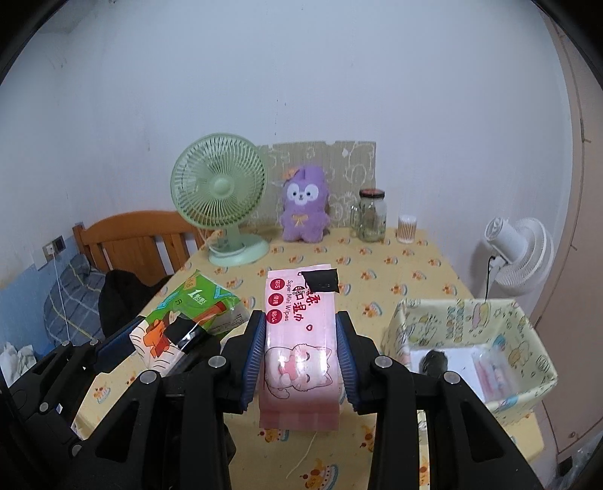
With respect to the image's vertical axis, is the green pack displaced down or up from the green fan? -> down
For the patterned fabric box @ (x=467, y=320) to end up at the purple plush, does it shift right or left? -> left
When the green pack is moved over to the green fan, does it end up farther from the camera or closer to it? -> farther
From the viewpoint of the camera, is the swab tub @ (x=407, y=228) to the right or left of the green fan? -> right
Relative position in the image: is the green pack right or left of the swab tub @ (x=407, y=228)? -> left
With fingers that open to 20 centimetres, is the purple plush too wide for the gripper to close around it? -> no
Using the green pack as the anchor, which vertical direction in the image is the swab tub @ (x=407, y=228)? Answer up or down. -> up
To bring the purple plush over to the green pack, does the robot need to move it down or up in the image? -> down
